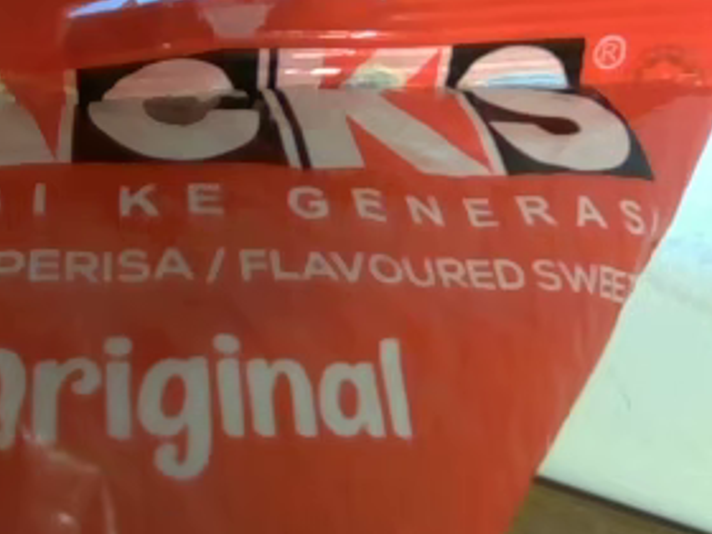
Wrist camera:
straight-line distance the point at (677, 456) to the point at (629, 514) (inches): 1.5
line length the point at (542, 502) to the point at (603, 397) (inches): 2.1
camera range to the point at (649, 484) (inches): 10.3
measured depth of the point at (603, 397) (inches): 9.2
